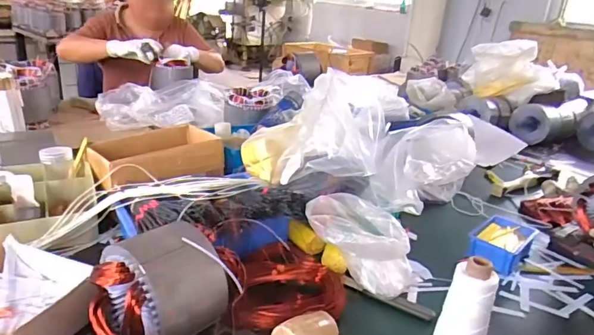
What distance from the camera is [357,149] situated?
0.883 meters

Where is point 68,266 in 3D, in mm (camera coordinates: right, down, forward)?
(-370, 159, 729)

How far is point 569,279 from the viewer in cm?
88.2

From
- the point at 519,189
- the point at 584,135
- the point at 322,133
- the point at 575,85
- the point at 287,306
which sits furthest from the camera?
the point at 575,85

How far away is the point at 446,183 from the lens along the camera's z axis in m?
1.195

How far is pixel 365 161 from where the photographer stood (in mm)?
863

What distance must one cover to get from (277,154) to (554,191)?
79.6 cm

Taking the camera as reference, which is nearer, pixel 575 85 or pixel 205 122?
pixel 205 122

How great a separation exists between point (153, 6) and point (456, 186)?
1635 millimetres

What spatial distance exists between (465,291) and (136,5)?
6.576 feet

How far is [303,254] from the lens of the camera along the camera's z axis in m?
0.893

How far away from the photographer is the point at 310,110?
1.079 metres

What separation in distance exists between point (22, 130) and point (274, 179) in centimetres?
57.5

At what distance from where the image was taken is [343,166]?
86.4 cm

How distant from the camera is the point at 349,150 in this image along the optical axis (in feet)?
2.872

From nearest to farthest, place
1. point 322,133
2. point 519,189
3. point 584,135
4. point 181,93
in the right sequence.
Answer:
1. point 322,133
2. point 519,189
3. point 181,93
4. point 584,135

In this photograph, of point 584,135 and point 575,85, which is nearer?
point 584,135

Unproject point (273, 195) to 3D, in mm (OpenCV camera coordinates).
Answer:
(-43, 52, 833)

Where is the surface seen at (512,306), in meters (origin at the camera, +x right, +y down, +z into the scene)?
(0.390, 0.250, 0.814)

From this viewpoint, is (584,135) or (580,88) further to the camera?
(580,88)

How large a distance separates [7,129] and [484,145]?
152.3 cm

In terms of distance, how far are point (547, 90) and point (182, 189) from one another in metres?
1.885

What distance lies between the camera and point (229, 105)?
142.5 centimetres
